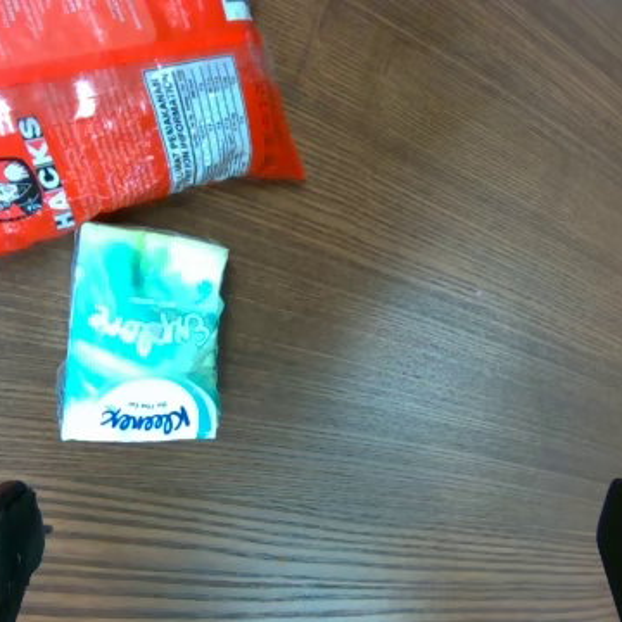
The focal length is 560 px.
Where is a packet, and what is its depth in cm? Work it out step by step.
Pixel: (140, 396)
Endpoints: (137, 441), (148, 231)
Apparent size = √((148 - 137)² + (441 - 231)²) = 210 px
Actual size ≈ 7.1 cm
Depth = focal length × actual size / apparent size = 560 × 7.1 / 210 = 18.9 cm
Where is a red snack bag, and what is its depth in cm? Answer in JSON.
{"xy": [40, 111], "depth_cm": 15.9}
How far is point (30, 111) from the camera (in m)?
0.16
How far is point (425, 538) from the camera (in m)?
0.31
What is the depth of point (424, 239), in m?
0.28
